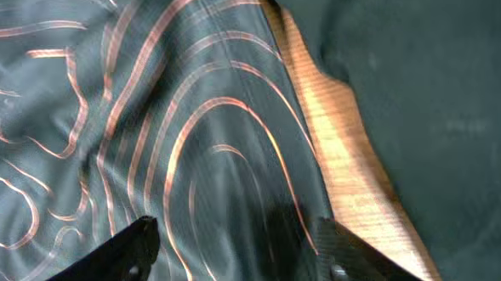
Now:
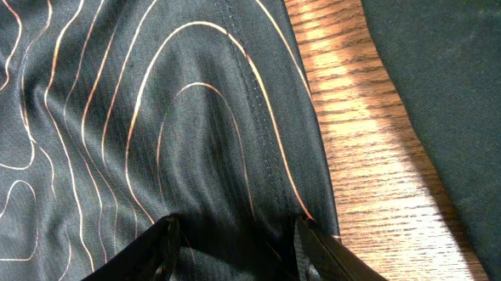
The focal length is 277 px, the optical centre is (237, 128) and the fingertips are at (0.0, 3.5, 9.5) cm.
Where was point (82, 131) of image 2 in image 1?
[128, 186]
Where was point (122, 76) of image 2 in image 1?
[162, 142]
